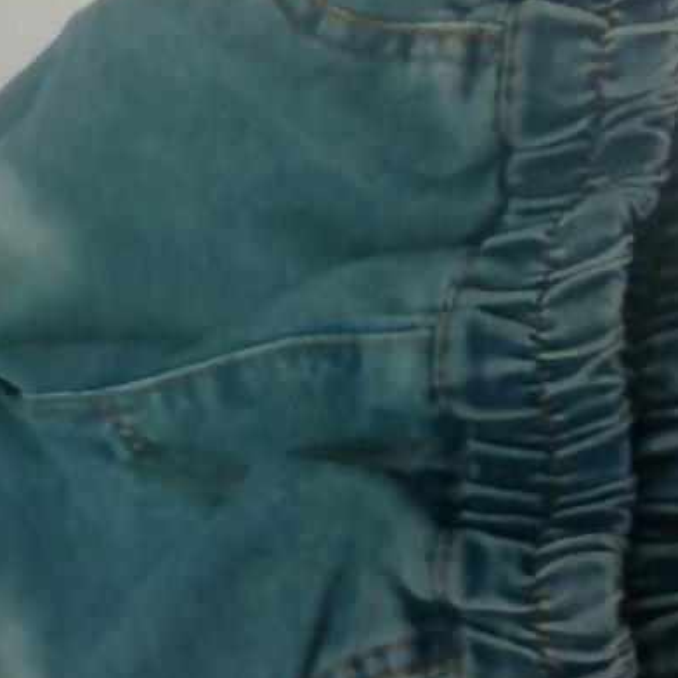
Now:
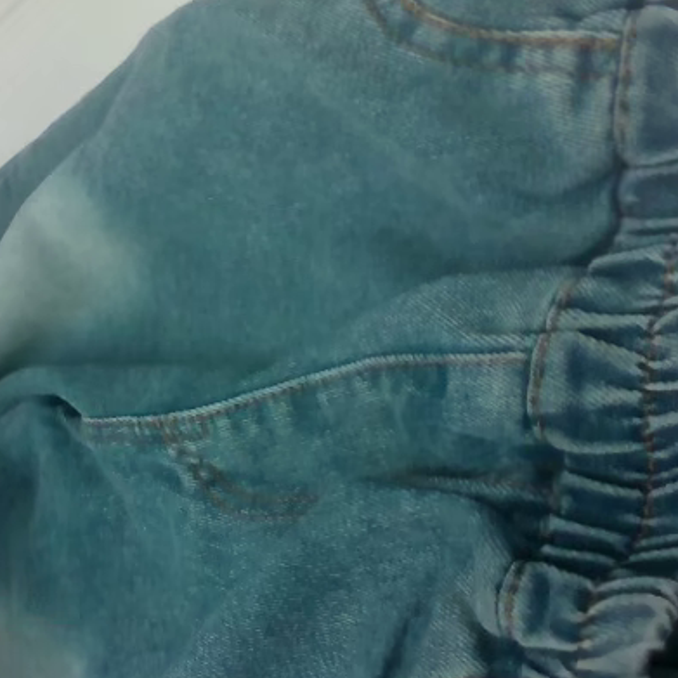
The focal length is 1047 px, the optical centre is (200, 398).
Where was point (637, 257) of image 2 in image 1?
[523, 236]
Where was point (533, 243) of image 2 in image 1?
[432, 223]
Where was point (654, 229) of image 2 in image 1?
[538, 209]
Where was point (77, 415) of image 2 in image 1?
[16, 392]
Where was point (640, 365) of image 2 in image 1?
[532, 336]
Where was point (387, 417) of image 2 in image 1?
[307, 392]
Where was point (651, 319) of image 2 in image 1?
[539, 294]
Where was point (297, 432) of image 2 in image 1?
[224, 406]
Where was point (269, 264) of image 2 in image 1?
[194, 245]
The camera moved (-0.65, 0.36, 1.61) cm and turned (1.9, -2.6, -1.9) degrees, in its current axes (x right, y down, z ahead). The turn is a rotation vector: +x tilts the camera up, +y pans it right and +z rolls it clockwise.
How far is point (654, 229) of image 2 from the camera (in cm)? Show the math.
In image 1: (538, 209)
Lens distortion: small
Corrected for the turn = (538, 209) rotated by (-1.9, 2.6, 1.9) degrees = (595, 254)
Parallax in x = 595 - 654 = -59 px
Pixels from centre = 595 - 200 = 395 px
Depth = (focal length * move right - pixels from centre * move ahead) / parallax = (1047 * (-0.65) - 395 * 1.61) / (-59) = (-680.55 - 635.95) / (-59) = -1316.5 / (-59) = 22.3 cm
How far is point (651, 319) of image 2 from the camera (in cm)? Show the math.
In image 1: (539, 294)
Lens distortion: small
Corrected for the turn = (539, 294) rotated by (-1.9, 2.6, 1.9) degrees = (594, 340)
Parallax in x = 594 - 651 = -57 px
Pixels from centre = 594 - 200 = 394 px
Depth = (focal length * move right - pixels from centre * move ahead) / parallax = (1047 * (-0.65) - 394 * 1.61) / (-57) = (-680.55 - 634.34) / (-57) = -1314.89 / (-57) = 23.1 cm
